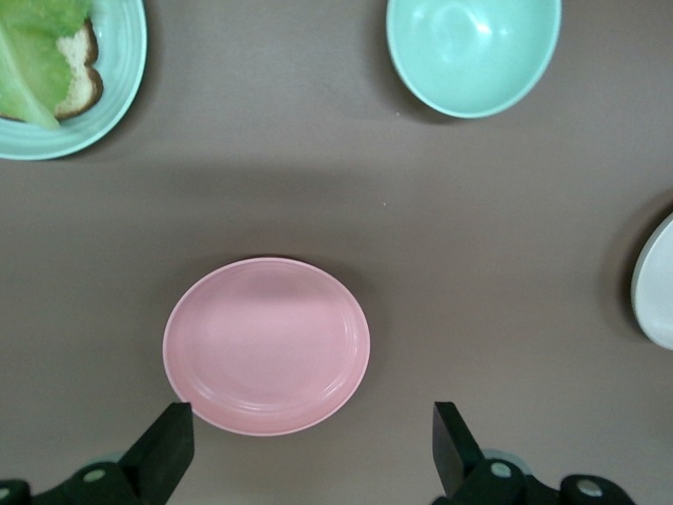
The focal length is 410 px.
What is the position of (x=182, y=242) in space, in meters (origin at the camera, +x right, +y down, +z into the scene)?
(-0.145, -0.013, 0.374)

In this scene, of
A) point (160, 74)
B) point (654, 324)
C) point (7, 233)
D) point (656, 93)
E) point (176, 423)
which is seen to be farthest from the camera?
point (654, 324)

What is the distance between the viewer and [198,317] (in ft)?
1.291

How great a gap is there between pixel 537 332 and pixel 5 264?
539mm

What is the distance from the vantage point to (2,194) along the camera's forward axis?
33.8cm

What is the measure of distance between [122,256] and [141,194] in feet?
0.202

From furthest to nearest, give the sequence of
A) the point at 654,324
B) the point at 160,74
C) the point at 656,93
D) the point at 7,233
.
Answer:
the point at 654,324
the point at 656,93
the point at 7,233
the point at 160,74

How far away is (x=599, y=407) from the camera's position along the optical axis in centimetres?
51.7

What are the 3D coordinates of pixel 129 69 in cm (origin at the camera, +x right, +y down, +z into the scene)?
(-16.2, -14.5, 31.2)

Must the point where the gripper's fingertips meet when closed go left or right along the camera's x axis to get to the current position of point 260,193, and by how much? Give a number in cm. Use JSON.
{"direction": "left", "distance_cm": 6.2}

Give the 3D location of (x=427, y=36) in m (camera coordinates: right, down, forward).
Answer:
(0.072, -0.182, 0.334)

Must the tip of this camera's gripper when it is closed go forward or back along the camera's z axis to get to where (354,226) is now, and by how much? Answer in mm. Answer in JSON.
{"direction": "forward", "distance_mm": 229}

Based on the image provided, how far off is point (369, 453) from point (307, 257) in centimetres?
26.2

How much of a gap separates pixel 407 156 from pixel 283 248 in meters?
0.145

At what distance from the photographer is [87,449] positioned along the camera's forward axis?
43.0cm

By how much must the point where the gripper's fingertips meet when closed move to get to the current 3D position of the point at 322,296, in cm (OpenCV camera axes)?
(-0.7, -2.4, 24.0)

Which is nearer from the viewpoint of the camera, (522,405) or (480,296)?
(480,296)

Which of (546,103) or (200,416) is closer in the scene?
(546,103)

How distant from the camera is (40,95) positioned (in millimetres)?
280

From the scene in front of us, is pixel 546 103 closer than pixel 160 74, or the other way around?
pixel 160 74

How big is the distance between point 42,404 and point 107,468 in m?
0.392

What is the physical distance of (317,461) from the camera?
480mm

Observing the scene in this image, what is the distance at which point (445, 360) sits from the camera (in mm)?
459

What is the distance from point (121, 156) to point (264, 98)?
0.130 metres

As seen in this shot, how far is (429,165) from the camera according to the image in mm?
384

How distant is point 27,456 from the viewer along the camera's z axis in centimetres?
42.2

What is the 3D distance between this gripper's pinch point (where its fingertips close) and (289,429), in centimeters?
29.6
